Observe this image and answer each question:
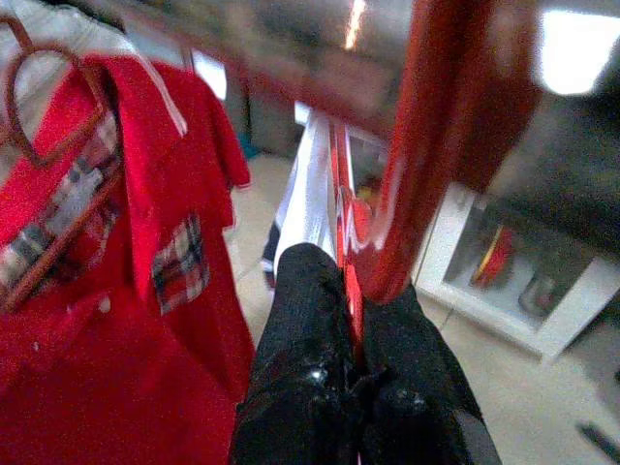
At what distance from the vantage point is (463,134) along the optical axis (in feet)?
0.205

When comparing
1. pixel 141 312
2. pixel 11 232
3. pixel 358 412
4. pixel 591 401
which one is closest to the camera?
pixel 358 412

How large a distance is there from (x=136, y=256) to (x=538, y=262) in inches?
36.58

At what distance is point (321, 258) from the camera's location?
0.087m

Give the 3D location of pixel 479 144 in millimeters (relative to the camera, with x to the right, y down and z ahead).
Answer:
(28, -14, 65)

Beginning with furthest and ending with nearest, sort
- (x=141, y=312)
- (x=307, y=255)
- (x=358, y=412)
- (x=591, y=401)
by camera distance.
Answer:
1. (x=591, y=401)
2. (x=141, y=312)
3. (x=307, y=255)
4. (x=358, y=412)

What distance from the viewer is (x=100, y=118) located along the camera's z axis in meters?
0.296

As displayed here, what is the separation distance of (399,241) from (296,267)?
0.023m

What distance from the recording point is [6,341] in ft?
0.776

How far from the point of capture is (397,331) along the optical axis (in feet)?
0.220

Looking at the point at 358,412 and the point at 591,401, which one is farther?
the point at 591,401

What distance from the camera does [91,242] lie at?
0.312 m

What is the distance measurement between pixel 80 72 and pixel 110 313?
190 millimetres

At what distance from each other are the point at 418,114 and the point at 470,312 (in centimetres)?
106.3

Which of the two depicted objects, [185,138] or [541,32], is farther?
[185,138]

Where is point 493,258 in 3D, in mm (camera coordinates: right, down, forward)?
(430, 71, 924)

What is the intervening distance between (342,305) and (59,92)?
0.978 feet

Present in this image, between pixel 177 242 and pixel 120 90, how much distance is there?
0.477 ft

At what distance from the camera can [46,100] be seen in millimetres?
345

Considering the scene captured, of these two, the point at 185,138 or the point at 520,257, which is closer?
the point at 185,138

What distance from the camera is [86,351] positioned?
11.89 inches

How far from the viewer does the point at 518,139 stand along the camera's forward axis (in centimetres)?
6.5

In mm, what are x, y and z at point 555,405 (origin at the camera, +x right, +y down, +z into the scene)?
(561, 407, 897)
